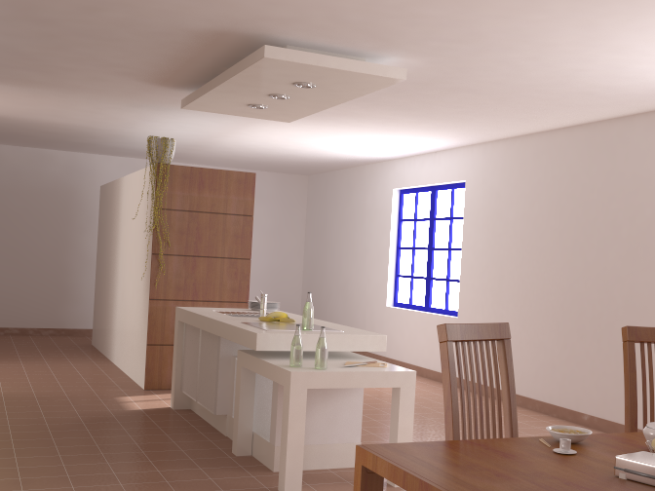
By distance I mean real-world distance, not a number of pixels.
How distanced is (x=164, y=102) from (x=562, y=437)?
19.0 ft

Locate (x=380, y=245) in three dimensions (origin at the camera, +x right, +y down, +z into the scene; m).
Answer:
(0.66, -0.01, 10.75)

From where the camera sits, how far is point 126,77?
21.5 feet

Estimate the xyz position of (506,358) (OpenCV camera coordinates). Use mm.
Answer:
(599, 380, 2851)

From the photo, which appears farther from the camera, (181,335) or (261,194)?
(261,194)

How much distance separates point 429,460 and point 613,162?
5152mm

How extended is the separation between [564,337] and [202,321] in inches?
122

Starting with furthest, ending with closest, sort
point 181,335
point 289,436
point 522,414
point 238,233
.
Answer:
point 238,233 > point 522,414 > point 181,335 > point 289,436

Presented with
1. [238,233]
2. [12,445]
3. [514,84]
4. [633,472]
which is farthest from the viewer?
[238,233]

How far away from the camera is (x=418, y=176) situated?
32.5 feet

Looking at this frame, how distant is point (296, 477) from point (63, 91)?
424 cm

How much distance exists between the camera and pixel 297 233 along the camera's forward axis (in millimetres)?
13241

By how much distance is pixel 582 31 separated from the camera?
14.5 feet

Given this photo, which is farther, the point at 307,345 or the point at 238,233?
the point at 238,233

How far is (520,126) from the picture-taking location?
7468 mm

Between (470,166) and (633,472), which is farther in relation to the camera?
(470,166)

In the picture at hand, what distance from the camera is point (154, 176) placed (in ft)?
25.4

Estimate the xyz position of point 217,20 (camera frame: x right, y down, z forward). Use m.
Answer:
(-0.59, -1.22, 4.78)

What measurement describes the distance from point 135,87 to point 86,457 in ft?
9.97

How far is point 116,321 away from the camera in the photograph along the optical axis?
9.38 m

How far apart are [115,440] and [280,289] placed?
756cm

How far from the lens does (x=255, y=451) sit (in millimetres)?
5304

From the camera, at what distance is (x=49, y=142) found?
36.5 feet
